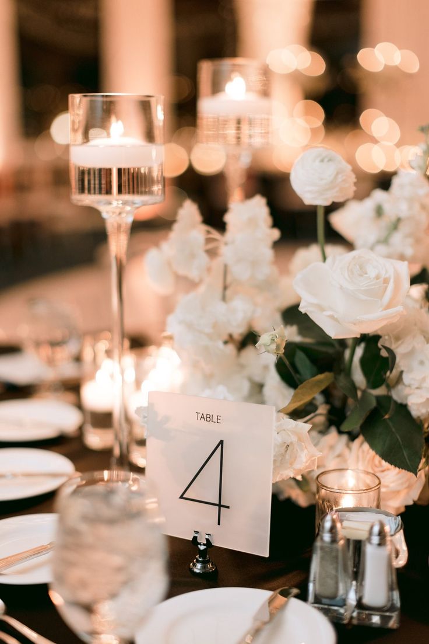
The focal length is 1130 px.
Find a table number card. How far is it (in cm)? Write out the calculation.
Location: (212, 467)
Edges: (180, 394), (253, 554)
Span in the image = √((253 - 180)² + (554 - 394)²) = 176 px
Real span ≈ 17.1 cm
Distance from the camera = focal length · real span / span in the image = 1130 · 17.1 / 176 = 109.8 cm
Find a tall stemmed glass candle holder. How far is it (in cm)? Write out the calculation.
Location: (118, 194)
Edges: (115, 94), (120, 465)
Span in the image = √((120 - 115)² + (465 - 94)²) = 371 px
Real span ≈ 39.5 cm
Distance from the camera = focal length · real span / span in the image = 1130 · 39.5 / 371 = 120.3 cm
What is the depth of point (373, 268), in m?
1.096
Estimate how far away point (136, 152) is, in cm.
120.1
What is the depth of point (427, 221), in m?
1.303
